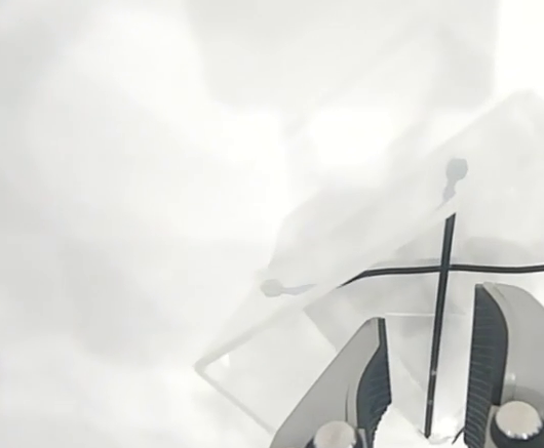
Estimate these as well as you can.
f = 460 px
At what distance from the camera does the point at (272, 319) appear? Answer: 0.155 m.
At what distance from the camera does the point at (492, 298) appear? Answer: 0.095 m.
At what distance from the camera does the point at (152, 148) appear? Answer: 0.143 m.
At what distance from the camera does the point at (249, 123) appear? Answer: 0.130 m.
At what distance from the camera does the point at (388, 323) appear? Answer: 0.141 m.
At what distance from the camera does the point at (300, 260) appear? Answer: 0.143 m.
